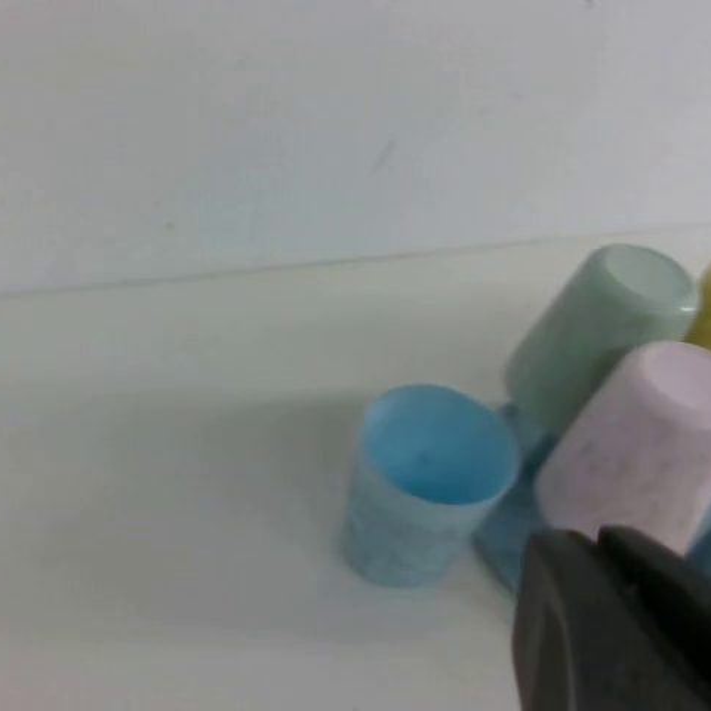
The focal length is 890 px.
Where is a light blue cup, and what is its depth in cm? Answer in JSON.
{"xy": [422, 483], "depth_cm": 48.9}
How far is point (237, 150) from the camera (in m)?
0.596
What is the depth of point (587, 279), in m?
0.456
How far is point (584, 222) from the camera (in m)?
0.738
